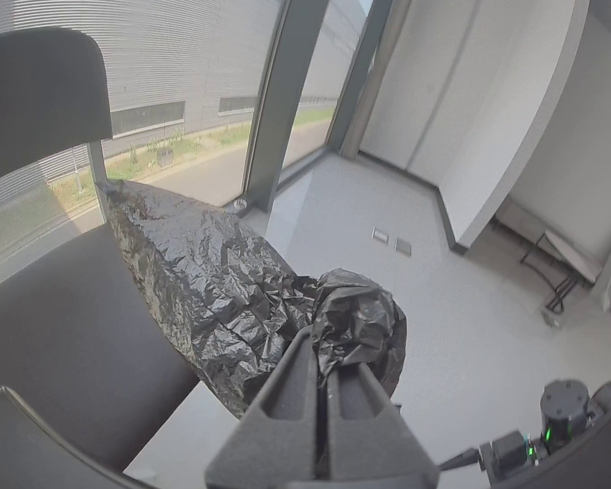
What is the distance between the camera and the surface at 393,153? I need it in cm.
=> 249.0 centimeters
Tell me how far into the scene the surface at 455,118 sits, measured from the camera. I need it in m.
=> 1.990 meters
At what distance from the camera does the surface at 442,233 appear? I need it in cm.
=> 177.2 centimeters
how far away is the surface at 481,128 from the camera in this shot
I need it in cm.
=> 168.2 centimeters
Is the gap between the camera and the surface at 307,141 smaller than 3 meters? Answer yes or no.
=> yes
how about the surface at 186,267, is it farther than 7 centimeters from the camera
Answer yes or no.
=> yes
